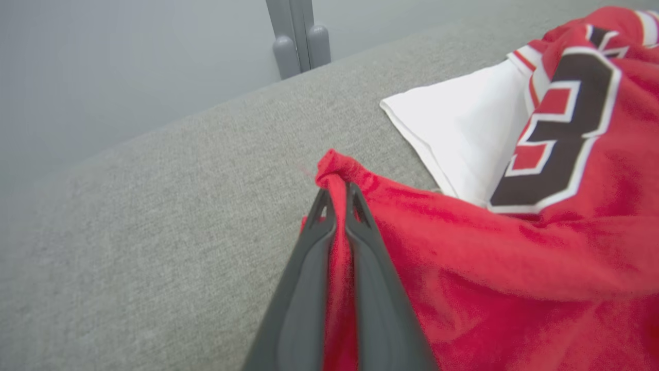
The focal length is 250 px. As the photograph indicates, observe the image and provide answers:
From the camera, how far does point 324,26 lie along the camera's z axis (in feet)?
1.505

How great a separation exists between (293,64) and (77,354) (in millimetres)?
481

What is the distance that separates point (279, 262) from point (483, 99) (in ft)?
0.553

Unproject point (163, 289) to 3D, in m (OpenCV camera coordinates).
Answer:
(-0.081, 0.055, 0.121)

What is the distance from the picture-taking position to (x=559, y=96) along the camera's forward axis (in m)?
0.109

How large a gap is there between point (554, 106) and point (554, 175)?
0.114 feet

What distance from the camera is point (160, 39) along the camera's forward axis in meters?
0.361

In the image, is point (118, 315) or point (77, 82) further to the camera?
point (77, 82)

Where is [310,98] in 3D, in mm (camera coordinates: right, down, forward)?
(-14, -61, 194)

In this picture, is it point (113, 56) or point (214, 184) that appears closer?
point (214, 184)

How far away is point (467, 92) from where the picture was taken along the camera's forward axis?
0.176 meters

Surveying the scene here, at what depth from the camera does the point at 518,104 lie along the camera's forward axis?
6.58 inches

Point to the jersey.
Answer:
(515,267)

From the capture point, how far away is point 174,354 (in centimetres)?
10.7

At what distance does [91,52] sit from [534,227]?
51.4cm

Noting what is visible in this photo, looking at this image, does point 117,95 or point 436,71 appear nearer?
point 436,71

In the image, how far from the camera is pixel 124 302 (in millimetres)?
119

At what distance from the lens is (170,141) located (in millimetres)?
181
